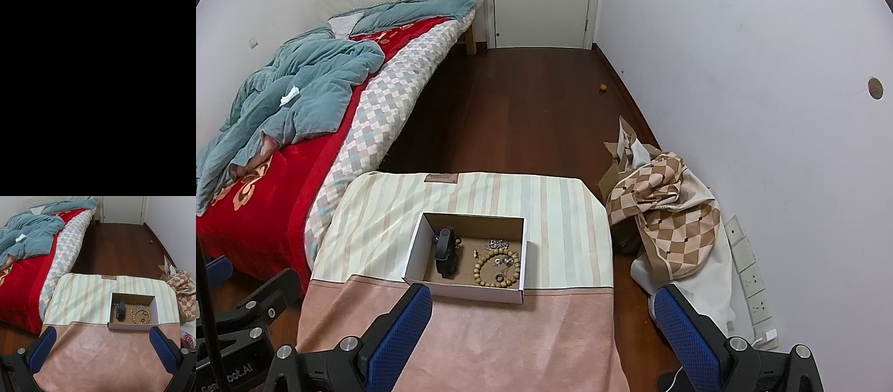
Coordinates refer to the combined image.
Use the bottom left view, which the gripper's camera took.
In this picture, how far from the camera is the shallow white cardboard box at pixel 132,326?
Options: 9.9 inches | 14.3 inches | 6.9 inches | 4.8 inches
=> 14.3 inches
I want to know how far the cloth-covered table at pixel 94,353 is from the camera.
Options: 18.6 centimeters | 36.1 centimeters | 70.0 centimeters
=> 36.1 centimeters
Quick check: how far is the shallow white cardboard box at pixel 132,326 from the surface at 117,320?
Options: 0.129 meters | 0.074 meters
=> 0.074 meters
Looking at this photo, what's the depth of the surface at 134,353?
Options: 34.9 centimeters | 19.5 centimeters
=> 34.9 centimeters
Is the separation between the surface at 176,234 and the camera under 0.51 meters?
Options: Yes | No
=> No
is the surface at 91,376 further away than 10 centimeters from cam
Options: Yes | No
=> Yes
